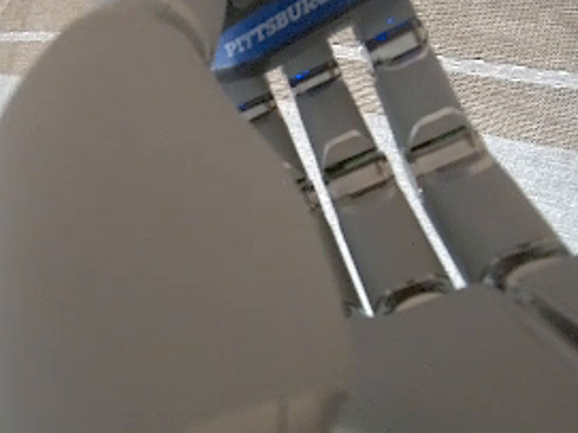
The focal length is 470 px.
- How far into the scene is the point at (239, 13), counting from the camera?
- 4.3 in
- From the camera, how far is the point at (365, 178)?
- 4.7 in
- How far back from the lens is the point at (502, 22)?
- 17.0 in
- Find which of the point at (242, 88) and the point at (472, 201) lies farther from the camera.
- the point at (242, 88)
